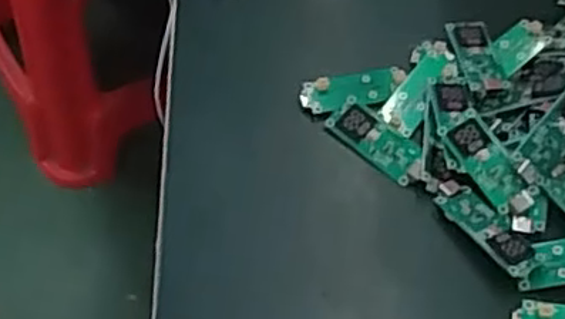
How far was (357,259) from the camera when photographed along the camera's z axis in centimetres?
34.4

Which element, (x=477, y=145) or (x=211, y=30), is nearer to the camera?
(x=477, y=145)

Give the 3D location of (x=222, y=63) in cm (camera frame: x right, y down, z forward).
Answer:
(-3.0, -4.8, 41.2)

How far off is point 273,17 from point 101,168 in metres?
0.861

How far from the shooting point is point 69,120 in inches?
47.56

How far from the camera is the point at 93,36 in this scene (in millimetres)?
1101

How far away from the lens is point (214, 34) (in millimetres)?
422

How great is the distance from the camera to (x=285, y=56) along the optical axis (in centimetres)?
41.3

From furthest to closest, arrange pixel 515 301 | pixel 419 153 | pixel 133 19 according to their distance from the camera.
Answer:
pixel 133 19
pixel 419 153
pixel 515 301

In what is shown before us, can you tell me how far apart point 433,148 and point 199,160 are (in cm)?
10.4

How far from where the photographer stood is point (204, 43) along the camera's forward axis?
41.8cm

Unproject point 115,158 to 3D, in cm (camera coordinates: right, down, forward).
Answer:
(-25.2, -0.1, 123.1)

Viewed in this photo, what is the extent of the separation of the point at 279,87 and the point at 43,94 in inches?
33.81

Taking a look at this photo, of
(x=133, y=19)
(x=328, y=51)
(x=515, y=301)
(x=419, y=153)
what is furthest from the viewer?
(x=133, y=19)

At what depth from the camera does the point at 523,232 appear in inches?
13.64

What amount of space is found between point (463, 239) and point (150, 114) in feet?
2.884

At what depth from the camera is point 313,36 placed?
42.3 cm

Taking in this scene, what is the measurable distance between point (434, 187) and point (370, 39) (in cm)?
9.9

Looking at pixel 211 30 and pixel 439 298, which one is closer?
pixel 439 298

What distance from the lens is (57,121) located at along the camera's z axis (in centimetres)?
121.3

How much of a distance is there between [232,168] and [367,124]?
0.213 ft

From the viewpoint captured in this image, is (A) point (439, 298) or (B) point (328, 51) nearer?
(A) point (439, 298)

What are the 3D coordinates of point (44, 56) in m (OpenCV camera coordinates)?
(-0.339, -0.147, 1.152)
